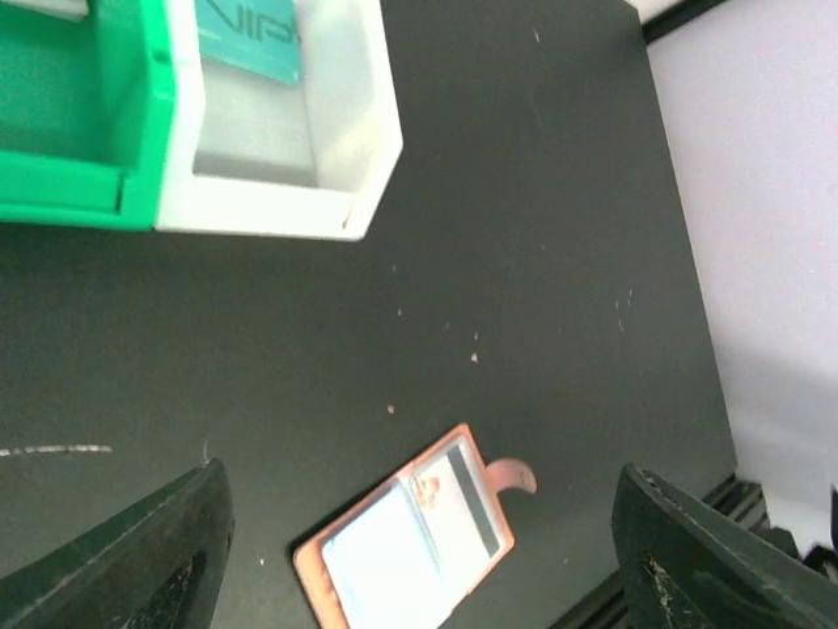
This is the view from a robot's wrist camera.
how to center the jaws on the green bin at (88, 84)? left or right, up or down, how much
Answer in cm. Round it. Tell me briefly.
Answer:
Shift it 17 cm to the left and 7 cm up.
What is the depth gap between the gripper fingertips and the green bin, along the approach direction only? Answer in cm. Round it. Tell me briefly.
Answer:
Still 21 cm.
